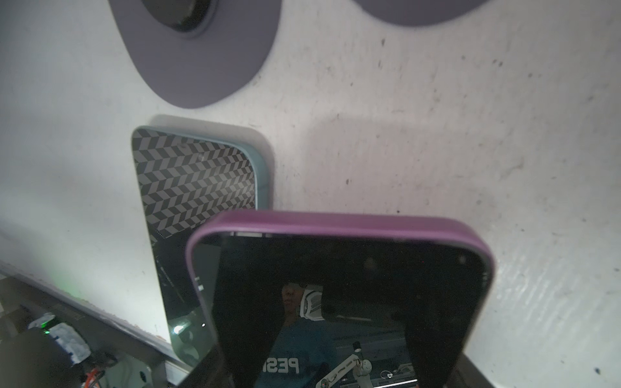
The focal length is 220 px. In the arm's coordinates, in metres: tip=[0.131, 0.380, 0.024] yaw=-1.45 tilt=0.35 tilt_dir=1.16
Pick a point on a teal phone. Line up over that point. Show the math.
Teal phone: pixel (191, 175)
Going straight down, the gripper lands at: (325, 325)
Offset right in the image: about -0.070 m
Offset up in the image: about 0.058 m
Image right, in the arm's axes = (cos(yaw), sin(yaw)) = (cos(-1.45), sin(-1.45)) = (0.121, -0.993)
Image up, in the arm's axes = (-sin(yaw), cos(yaw)) = (0.993, 0.121)
Move = offset right * image right + offset up * image up = -0.070 * (0.121, -0.993) + 0.058 * (0.993, 0.121) = (0.049, 0.077) m
New position = tip + move = (0.131, 0.380) + (0.049, 0.077) = (0.180, 0.457) m
Distance to move = sqrt(0.049^2 + 0.077^2) = 0.091 m
Lined up already (within 0.02 m)? 0.091 >= 0.02, so no
